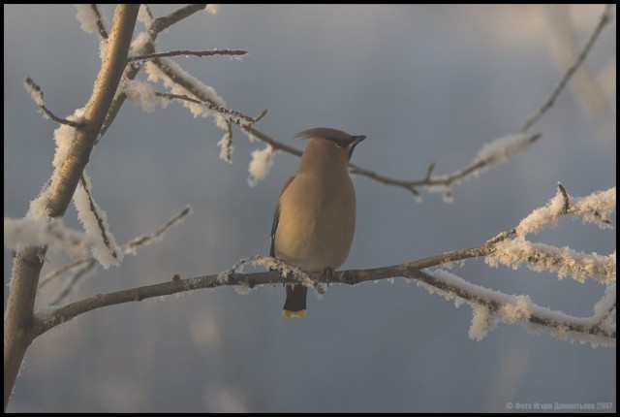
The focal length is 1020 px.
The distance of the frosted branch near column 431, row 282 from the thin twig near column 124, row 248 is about 35 cm.
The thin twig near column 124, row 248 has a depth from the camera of 101 cm.
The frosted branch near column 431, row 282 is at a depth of 80 cm.
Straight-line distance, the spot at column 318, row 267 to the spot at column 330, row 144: 16 cm.
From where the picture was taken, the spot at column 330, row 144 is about 125 cm away.
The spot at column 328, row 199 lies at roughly 117 cm from the camera.
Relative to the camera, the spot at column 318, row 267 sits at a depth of 118 cm.
